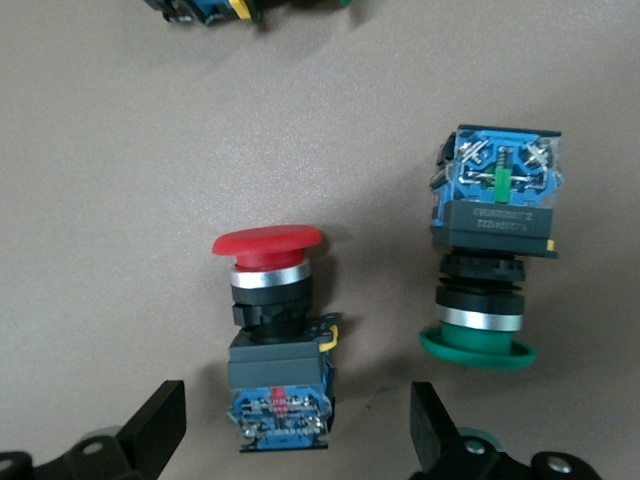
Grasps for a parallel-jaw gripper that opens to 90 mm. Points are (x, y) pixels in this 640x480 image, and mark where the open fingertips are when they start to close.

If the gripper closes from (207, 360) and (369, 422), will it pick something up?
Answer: Yes

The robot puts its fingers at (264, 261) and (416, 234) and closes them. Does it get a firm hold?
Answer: No

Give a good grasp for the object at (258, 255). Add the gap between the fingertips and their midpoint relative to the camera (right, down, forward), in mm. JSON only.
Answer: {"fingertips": [[218, 336], [368, 325]], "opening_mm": 60, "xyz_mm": [-12, 34, 153]}

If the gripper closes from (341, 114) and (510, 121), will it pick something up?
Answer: No

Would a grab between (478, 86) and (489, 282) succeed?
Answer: No

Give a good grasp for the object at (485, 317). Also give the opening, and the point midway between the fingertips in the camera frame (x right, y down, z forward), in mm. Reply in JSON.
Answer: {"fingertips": [[397, 236], [566, 250]], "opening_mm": 62, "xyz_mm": [59, 0, 145]}

